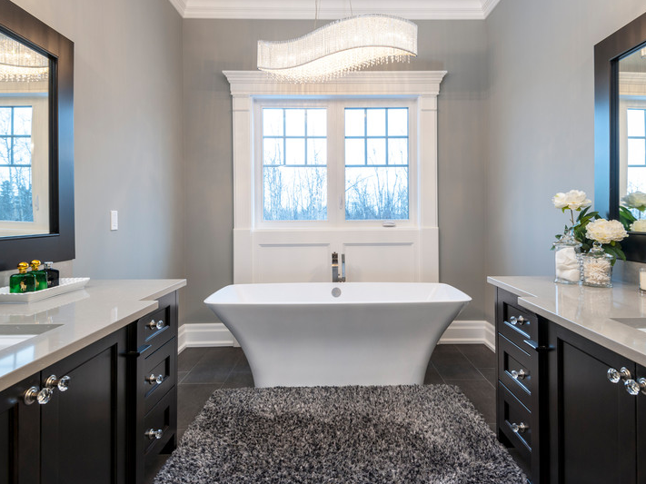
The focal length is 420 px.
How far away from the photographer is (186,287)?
3488mm

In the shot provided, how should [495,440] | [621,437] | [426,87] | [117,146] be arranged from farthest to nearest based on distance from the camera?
[426,87] → [117,146] → [495,440] → [621,437]

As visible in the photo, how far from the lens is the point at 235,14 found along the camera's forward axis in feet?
11.0

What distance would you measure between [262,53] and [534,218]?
2.00 m

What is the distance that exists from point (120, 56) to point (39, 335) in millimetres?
1879

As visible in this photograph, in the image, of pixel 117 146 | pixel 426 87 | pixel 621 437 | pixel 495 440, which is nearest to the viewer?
pixel 621 437

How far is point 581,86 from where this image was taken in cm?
208

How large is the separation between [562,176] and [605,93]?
0.53 meters

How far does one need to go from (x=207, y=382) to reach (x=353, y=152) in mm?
2088

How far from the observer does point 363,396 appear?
2.37m

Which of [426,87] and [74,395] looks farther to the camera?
[426,87]

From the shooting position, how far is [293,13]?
10.9 feet

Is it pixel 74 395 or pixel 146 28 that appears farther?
pixel 146 28

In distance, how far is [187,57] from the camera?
3.40m

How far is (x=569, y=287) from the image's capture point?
66.3 inches

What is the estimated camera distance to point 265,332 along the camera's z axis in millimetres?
2426

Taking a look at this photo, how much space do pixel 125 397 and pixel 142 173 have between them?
5.45ft

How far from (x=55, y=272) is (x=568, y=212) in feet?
7.97

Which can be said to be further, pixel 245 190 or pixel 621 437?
pixel 245 190

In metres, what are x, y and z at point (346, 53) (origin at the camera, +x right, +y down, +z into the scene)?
(0.14, -1.13, 2.49)

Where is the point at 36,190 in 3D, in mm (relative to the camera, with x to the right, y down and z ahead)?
(-1128, -207, 1720)

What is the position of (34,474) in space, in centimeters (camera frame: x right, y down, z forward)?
(-62, 50, 95)

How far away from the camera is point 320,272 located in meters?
3.48
